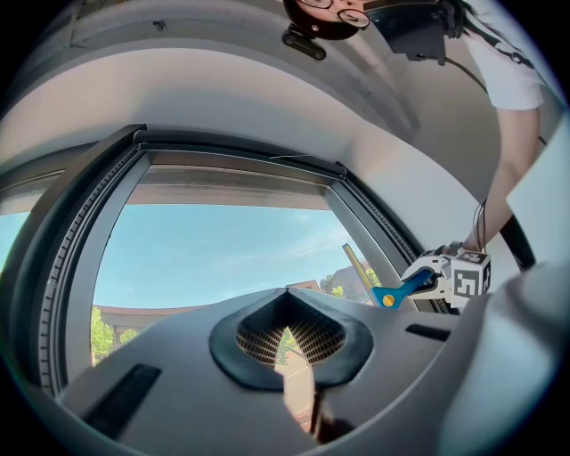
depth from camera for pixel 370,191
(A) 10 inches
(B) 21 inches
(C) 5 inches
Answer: (B)
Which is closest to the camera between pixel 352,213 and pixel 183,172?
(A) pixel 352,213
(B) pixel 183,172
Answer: (B)
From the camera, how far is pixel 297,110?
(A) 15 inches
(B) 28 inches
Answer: (A)
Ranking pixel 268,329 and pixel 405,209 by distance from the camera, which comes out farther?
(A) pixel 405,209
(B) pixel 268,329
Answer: (A)
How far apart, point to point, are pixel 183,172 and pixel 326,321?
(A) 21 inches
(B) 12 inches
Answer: (A)
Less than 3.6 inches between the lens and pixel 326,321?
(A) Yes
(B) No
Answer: (A)
